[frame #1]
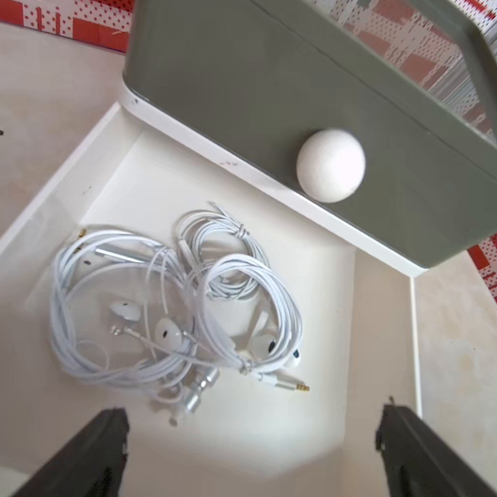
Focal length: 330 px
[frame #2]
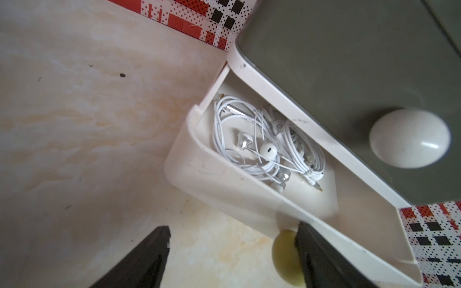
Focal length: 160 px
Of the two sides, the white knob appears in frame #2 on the right.
